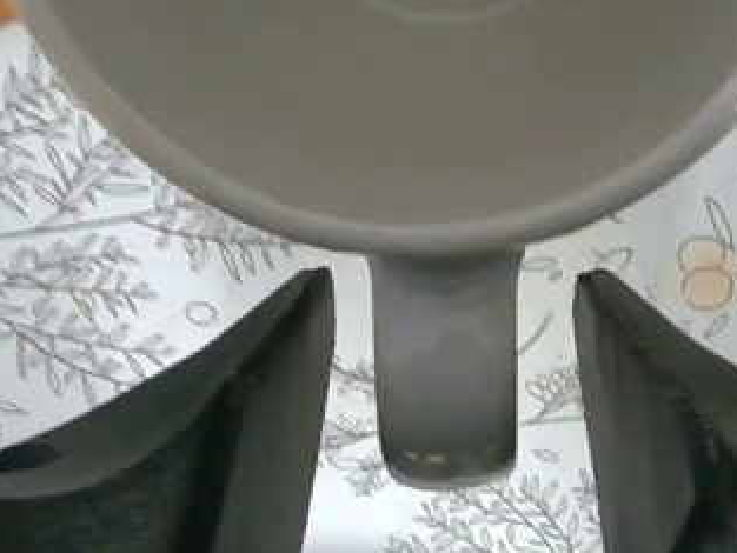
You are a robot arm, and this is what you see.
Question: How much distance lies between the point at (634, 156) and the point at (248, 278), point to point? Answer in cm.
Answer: 13.0

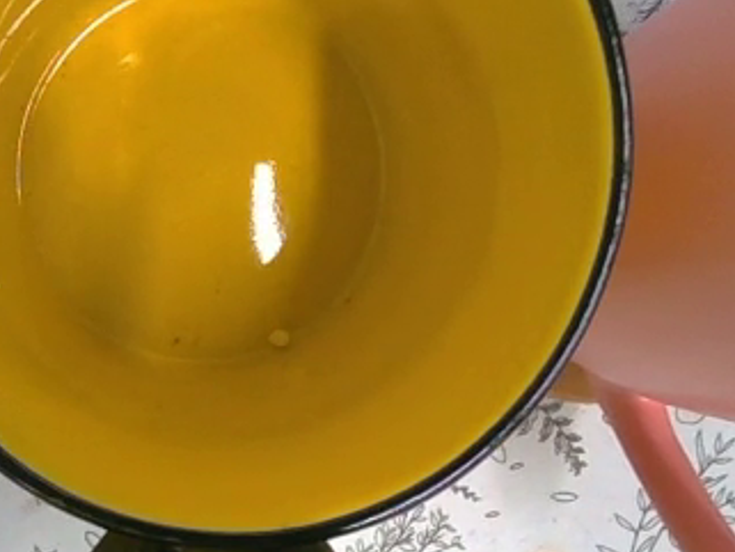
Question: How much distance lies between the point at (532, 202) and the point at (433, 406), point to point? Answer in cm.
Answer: 2.7

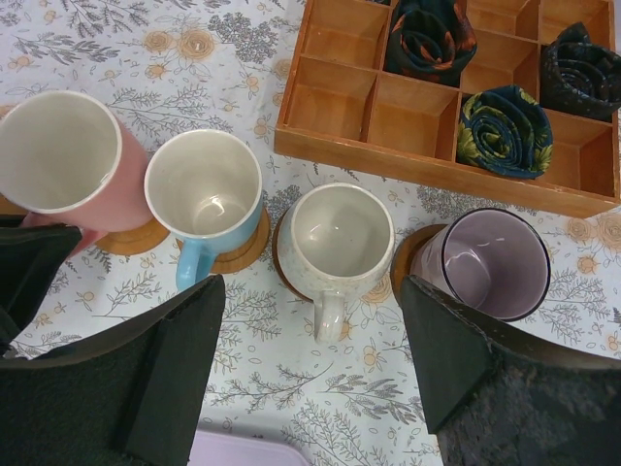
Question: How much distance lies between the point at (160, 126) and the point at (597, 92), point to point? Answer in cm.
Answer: 46.5

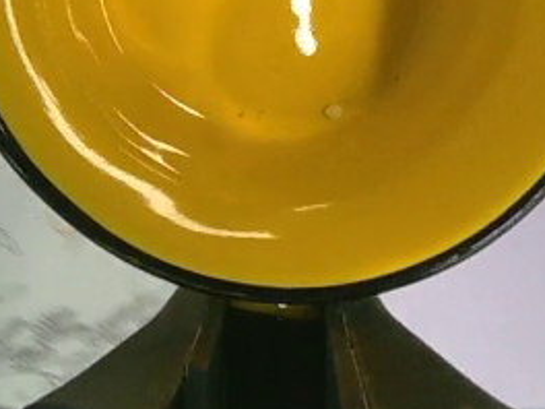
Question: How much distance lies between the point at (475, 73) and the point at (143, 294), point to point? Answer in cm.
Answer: 17.8

